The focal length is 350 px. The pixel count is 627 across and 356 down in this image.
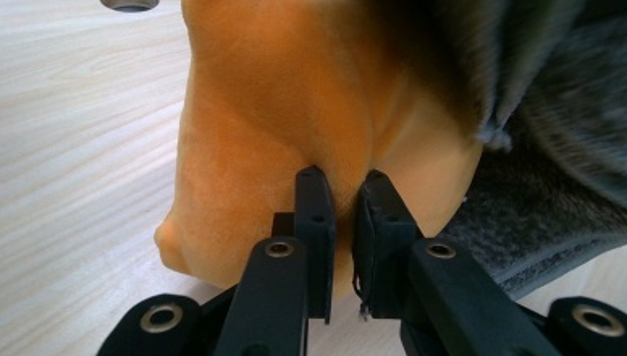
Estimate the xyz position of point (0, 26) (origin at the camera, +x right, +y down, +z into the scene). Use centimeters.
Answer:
(-23.6, -11.4, 26.0)

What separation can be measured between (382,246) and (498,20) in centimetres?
5.6

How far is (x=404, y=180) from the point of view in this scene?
0.400ft

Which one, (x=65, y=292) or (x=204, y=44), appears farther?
(x=65, y=292)

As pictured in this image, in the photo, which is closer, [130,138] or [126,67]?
[130,138]

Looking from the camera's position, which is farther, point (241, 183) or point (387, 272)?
point (241, 183)

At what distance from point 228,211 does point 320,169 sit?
0.033 meters

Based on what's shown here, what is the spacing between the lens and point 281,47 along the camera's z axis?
9.5cm

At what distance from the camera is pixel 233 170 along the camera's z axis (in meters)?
0.106

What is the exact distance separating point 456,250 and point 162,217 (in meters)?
0.157

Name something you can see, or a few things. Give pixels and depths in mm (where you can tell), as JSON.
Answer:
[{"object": "grey cloth", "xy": [580, 130]}, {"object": "orange plush", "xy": [273, 89], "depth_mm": 93}]

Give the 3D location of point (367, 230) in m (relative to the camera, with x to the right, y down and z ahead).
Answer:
(0.013, 0.012, 0.083)

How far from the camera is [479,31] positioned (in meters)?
0.096

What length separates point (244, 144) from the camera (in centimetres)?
10.3

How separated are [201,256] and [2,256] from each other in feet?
0.366

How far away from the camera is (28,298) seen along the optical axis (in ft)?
0.486

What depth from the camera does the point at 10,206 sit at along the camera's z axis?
17.2 cm

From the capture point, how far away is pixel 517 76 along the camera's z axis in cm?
10.3
